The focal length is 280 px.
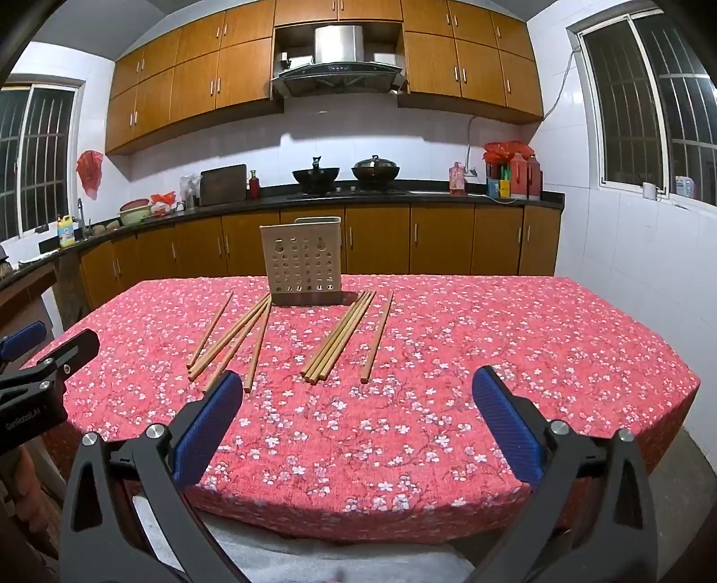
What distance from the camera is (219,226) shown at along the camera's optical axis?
1.502m

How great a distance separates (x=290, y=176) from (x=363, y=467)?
208.8 centimetres

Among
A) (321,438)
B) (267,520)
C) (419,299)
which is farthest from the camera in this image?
(419,299)

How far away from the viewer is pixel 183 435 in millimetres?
63

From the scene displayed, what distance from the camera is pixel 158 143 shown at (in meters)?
1.707

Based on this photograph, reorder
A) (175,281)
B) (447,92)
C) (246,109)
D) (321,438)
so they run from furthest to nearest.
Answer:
(246,109)
(447,92)
(175,281)
(321,438)

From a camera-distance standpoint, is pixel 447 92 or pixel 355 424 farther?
pixel 447 92

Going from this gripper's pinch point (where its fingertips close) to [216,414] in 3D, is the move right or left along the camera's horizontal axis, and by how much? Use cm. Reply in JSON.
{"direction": "left", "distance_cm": 5.2}

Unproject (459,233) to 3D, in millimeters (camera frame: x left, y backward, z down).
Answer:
(-617, -1583, -352)

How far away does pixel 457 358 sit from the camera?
1.042 ft

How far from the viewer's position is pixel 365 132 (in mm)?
1846

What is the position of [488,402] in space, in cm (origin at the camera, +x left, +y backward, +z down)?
(-5.0, -9.2, 4.3)

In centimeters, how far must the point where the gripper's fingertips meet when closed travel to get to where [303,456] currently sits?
12.8

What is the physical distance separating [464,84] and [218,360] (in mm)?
2060

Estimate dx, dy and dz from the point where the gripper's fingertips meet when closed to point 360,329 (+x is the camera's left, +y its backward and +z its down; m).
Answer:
(-0.002, -0.265, 0.018)

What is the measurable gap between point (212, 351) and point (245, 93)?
182.2cm

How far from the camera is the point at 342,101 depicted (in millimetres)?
1749

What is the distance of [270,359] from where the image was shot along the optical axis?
0.324 m

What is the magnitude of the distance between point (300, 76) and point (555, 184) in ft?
6.306

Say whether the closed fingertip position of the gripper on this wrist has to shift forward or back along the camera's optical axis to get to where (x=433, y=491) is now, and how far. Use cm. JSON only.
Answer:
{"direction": "forward", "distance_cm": 3.1}

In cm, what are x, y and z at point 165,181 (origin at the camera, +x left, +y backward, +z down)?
(169.9, -185.9, -96.7)

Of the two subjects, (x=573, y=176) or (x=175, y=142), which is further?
(x=175, y=142)

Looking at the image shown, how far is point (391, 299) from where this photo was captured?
488mm

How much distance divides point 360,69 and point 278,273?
161.0 cm

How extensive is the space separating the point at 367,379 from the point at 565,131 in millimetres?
2140

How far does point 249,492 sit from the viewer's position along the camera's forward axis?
0.515 ft

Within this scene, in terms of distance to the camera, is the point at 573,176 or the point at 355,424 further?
the point at 573,176
